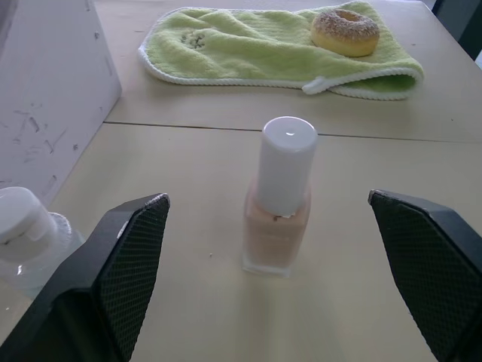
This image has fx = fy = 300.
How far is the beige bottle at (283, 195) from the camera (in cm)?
15.5
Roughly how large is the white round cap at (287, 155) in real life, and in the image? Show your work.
Real size ≈ 4.8 cm
Endpoints: (281, 216), (291, 117)
Apparent size = √((291 − 281)² + (216 − 117)²) = 100 px
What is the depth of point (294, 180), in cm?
13.4
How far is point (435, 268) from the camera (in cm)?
6.9
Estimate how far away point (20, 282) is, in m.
0.113
